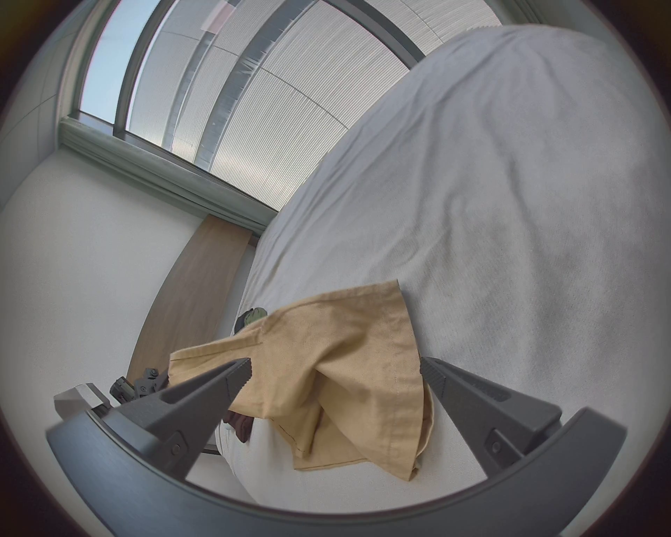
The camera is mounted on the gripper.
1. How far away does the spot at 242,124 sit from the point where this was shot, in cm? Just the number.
88.6
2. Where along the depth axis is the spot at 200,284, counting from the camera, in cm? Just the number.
94.6
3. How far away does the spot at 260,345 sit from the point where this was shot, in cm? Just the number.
22.9
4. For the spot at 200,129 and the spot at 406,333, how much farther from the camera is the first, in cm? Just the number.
68.6
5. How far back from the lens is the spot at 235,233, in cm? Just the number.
129.5
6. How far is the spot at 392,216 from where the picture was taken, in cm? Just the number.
27.1
